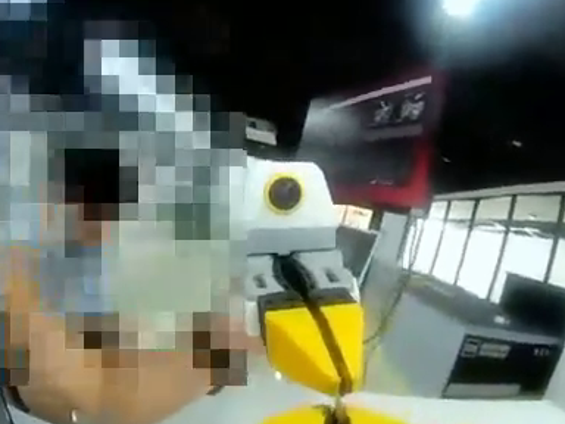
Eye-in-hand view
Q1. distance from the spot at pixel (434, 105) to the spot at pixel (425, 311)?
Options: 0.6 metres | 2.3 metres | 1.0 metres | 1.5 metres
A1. 2.3 metres

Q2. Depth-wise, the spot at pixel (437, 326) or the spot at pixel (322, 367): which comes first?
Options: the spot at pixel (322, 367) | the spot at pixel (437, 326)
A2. the spot at pixel (322, 367)

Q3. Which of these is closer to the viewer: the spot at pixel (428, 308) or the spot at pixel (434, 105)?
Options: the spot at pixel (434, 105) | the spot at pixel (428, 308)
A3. the spot at pixel (434, 105)

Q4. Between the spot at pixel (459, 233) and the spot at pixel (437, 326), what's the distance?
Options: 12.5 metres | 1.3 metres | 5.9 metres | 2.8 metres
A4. 2.8 metres

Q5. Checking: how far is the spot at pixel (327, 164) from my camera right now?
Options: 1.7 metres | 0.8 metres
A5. 0.8 metres

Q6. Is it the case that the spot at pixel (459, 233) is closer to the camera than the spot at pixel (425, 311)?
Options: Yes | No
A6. No

